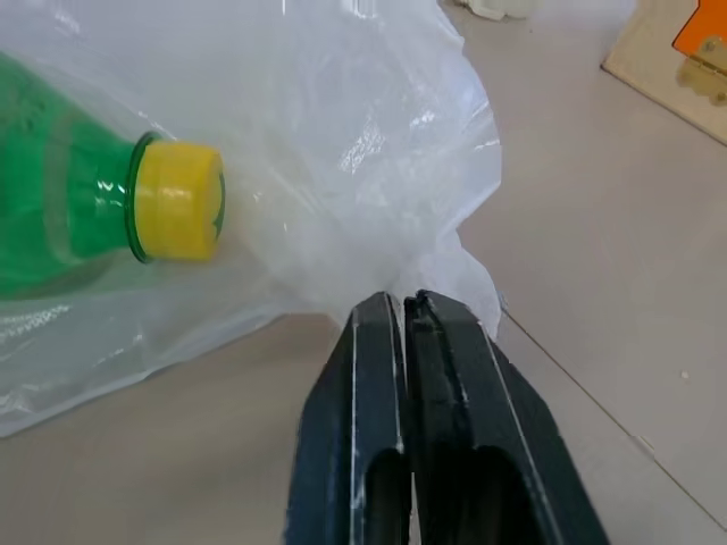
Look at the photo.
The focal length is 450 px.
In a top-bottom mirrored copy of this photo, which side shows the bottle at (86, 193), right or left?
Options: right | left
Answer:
left
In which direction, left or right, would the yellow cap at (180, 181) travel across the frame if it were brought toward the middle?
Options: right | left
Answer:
right
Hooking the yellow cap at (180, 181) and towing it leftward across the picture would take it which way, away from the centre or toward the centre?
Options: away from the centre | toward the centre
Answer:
away from the centre
